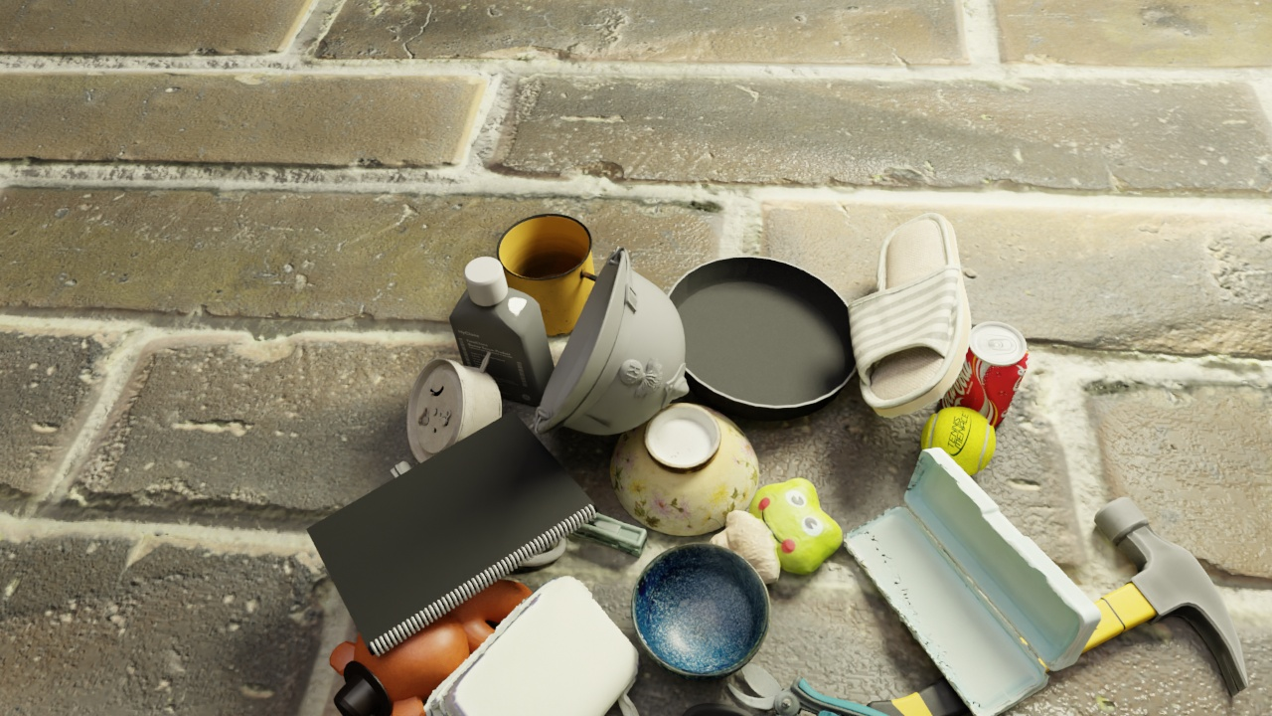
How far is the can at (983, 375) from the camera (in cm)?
86.8
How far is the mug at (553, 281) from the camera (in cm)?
98.8
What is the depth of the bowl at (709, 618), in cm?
76.3
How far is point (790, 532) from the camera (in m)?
0.794
